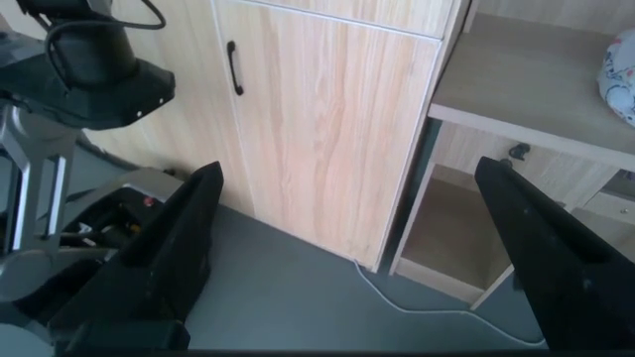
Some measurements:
The estimated distance from the spot at (70, 28) to the cupboard door at (327, 109) is 44 centimeters.
The segment joining the spot at (63, 42) and the spot at (493, 305) has a length of 123 centimeters.
Measured from the camera, the spot at (63, 42) is 38 centimeters away.
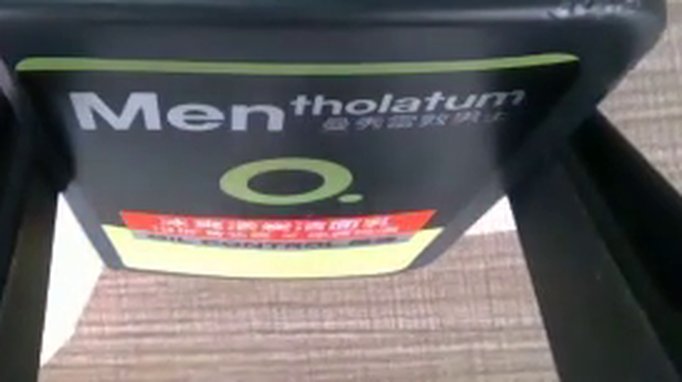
The estimated distance from the spot at (218, 153) to the spot at (360, 303) is 16 centimeters.
The segment joining the spot at (66, 378) and the spot at (388, 191) has a length of 20 centimeters.
Measured from the camera, the spot at (141, 103) is 8 centimeters away.
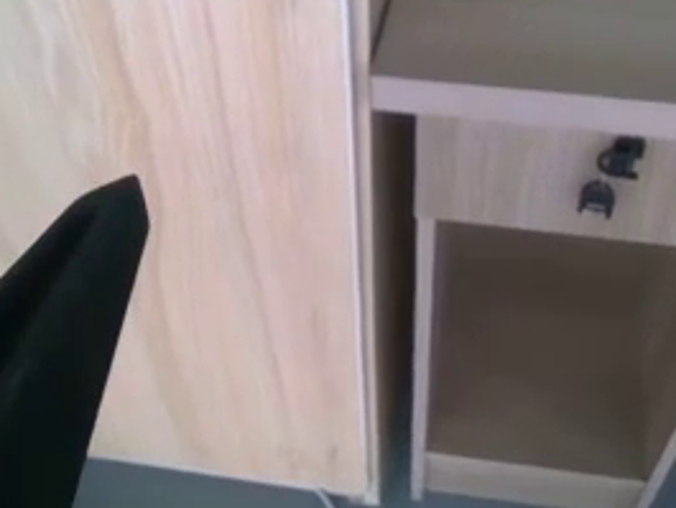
The estimated distance from the spot at (294, 261) to the cabinet at (85, 65) is 22 centimeters.
The segment joining the spot at (524, 496) and the spot at (179, 77) has a length of 71 centimeters.
Measured from the camera, the cabinet at (85, 65) is 58 centimeters away.
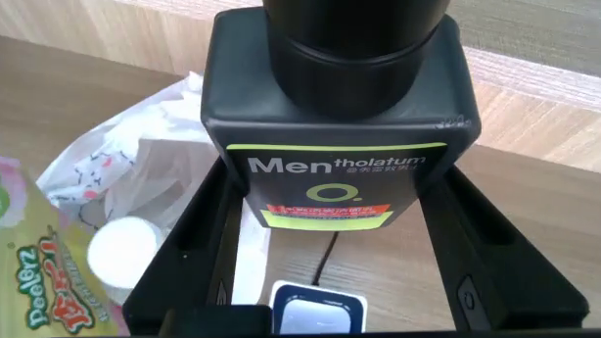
The estimated distance from the spot at (559, 201) to the black container at (337, 100) is 49 centimeters.
The segment joining the spot at (586, 155) and the spot at (344, 254) has a length of 36 centimeters.
Measured from the camera, the black container at (337, 100) is 6 centimeters away.
